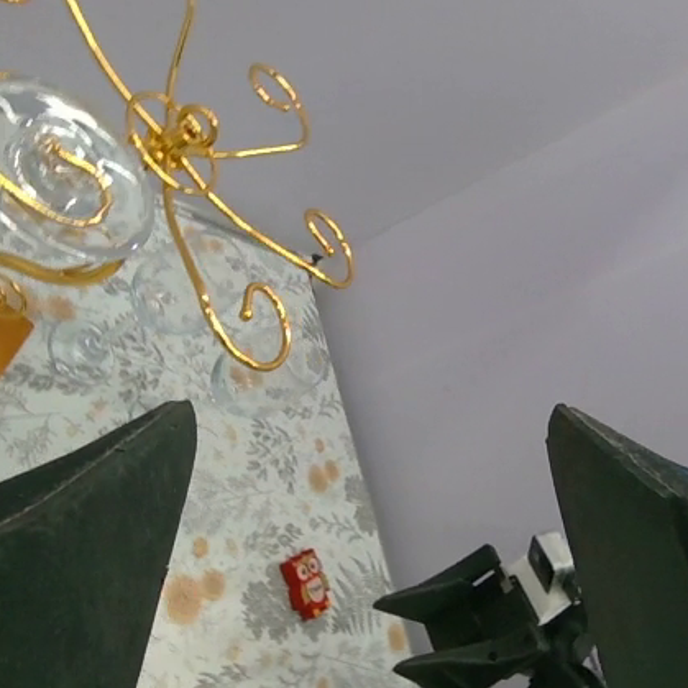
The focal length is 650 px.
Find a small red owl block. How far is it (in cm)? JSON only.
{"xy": [309, 585], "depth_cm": 73.0}
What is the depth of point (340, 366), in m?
1.065
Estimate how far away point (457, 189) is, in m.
1.016
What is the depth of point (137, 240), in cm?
23.5
